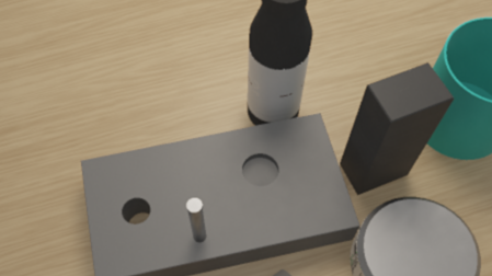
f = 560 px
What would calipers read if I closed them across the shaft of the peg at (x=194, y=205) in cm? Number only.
0.9
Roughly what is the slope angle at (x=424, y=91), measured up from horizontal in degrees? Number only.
0
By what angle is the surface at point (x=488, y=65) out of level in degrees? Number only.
90
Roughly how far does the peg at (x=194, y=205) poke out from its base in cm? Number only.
5.5
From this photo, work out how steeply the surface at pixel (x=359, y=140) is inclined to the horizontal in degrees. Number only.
90
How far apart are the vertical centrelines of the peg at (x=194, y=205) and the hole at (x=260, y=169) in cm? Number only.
6.9
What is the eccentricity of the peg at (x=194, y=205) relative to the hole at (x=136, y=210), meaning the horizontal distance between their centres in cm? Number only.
5.1
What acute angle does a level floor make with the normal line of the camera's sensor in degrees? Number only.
59
